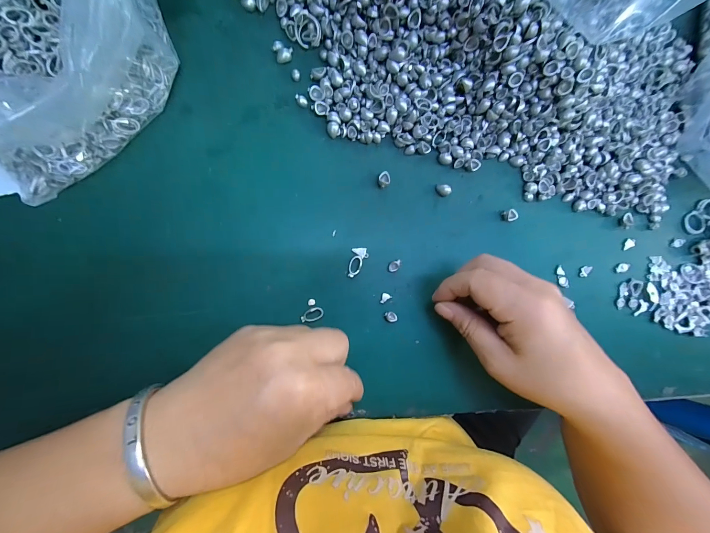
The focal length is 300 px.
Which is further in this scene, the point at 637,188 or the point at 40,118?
the point at 637,188

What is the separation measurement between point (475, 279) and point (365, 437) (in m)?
0.127

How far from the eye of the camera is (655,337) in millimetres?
278

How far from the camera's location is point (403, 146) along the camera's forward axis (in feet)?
0.827

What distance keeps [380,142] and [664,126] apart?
0.278 m

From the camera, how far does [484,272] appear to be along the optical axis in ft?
0.661

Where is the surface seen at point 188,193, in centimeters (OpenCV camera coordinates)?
(-12.9, -5.7, 23.1)

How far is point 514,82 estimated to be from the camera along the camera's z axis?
0.241 meters

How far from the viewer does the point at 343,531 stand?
0.139 metres

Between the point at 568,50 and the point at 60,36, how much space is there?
0.359m

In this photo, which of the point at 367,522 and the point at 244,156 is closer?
the point at 367,522

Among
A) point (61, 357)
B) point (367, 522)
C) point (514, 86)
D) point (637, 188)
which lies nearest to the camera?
point (367, 522)

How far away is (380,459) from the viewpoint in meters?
0.180

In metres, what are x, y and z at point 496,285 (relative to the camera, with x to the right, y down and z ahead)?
(0.091, 0.012, 0.191)

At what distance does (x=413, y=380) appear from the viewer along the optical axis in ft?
0.812

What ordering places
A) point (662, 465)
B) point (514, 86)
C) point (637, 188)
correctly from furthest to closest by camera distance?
1. point (637, 188)
2. point (514, 86)
3. point (662, 465)

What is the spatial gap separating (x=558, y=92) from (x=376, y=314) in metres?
0.232

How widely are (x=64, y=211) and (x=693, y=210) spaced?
54.0 centimetres

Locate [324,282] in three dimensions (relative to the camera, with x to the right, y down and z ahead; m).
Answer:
(-0.024, 0.012, 0.240)

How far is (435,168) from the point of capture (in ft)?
0.845

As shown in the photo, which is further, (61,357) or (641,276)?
(641,276)

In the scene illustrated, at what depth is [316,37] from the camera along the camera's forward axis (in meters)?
0.242

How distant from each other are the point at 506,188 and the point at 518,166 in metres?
0.022
